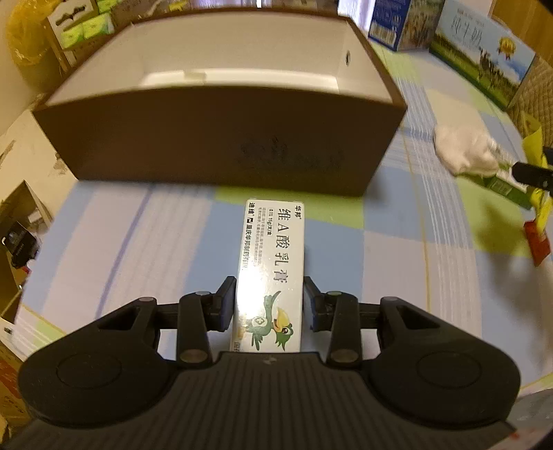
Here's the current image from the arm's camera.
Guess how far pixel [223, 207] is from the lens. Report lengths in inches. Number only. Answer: 9.2
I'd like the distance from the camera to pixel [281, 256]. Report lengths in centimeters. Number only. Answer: 13.7
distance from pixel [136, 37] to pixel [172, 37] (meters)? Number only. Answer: 0.061
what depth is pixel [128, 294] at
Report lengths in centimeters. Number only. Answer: 18.5
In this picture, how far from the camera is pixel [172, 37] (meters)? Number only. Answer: 0.297
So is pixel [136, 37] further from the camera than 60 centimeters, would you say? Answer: no
